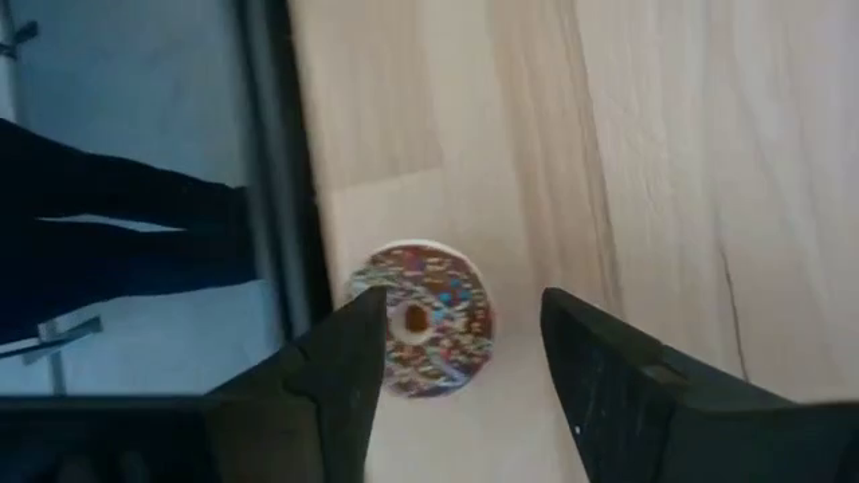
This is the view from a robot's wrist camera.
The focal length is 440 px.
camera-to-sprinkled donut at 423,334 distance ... 128mm.
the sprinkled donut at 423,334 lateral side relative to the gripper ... Left.
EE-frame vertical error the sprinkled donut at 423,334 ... 15mm down.
